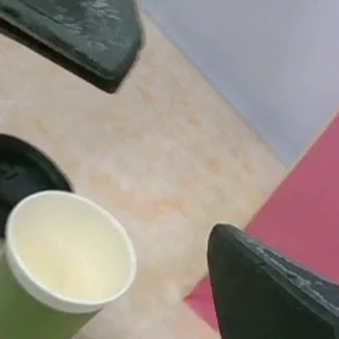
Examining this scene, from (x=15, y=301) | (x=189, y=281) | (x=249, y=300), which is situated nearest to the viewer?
(x=249, y=300)

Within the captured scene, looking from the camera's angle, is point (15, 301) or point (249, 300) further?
point (15, 301)

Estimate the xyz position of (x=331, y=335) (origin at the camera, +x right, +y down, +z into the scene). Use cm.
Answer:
(2.2, 2.4, 9.4)

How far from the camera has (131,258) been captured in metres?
0.410

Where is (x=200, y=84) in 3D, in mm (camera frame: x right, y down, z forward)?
(37, -117, 856)

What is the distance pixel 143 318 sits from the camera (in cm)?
52.6

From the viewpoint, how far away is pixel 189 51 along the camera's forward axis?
3.026 ft

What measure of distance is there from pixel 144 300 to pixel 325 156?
200mm

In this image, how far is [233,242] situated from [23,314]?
11.01 inches

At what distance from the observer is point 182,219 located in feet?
2.106

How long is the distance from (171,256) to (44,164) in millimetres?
152

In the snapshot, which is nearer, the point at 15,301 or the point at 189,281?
the point at 15,301

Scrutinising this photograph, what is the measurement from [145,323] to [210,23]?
503mm

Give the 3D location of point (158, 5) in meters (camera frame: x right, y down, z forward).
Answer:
(-0.020, -0.253, 0.949)

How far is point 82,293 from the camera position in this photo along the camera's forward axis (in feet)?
1.317

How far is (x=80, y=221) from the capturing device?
1.397ft

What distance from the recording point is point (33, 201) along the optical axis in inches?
15.85

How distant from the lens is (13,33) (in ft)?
0.458

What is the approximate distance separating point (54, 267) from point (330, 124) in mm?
209

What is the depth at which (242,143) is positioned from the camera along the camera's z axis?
0.805 m

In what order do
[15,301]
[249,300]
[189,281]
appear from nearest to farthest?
[249,300]
[15,301]
[189,281]

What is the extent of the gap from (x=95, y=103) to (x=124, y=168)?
10.2 cm
